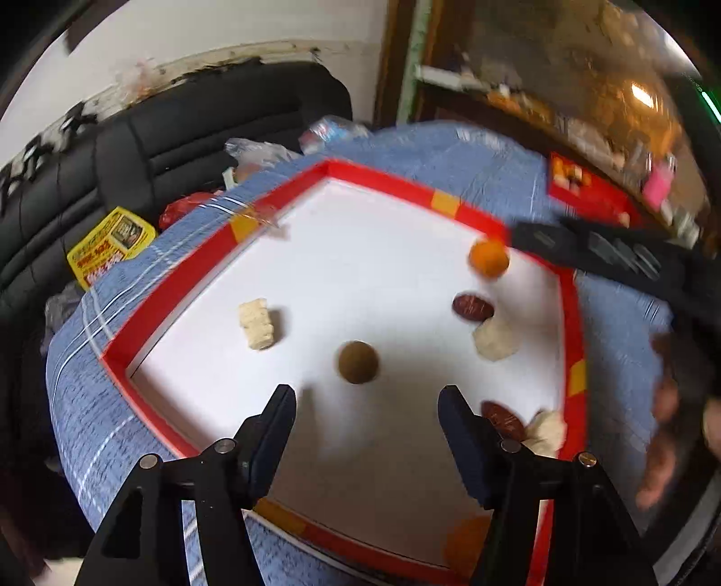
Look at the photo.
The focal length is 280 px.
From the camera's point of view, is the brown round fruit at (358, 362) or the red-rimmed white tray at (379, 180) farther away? the red-rimmed white tray
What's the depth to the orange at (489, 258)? approx. 18.5 centimetres
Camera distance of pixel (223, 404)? approx. 12.8 centimetres
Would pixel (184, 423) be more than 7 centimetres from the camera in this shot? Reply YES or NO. YES
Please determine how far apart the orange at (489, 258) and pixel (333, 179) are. approx. 17.4 centimetres
